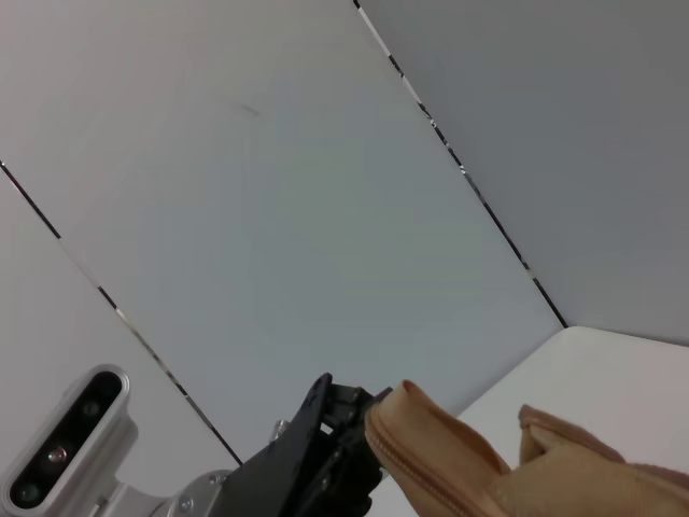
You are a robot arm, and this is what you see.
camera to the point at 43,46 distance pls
It's about 64.2cm away.
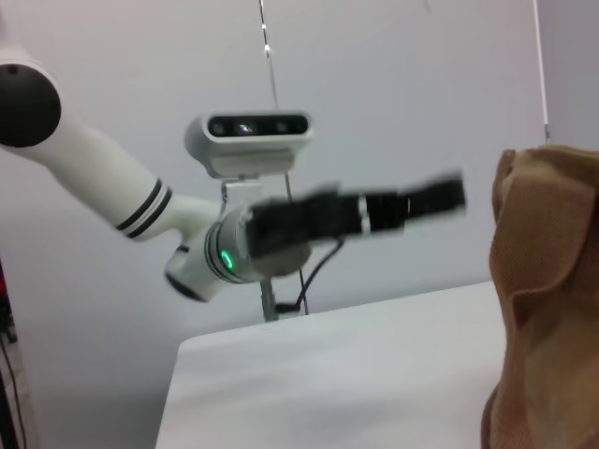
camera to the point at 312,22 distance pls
It's about 80.7cm away.
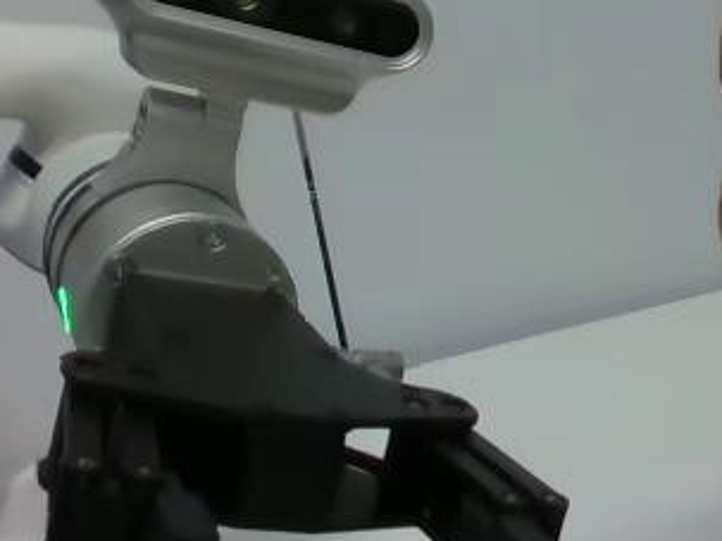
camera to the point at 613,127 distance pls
It's about 84.3cm away.
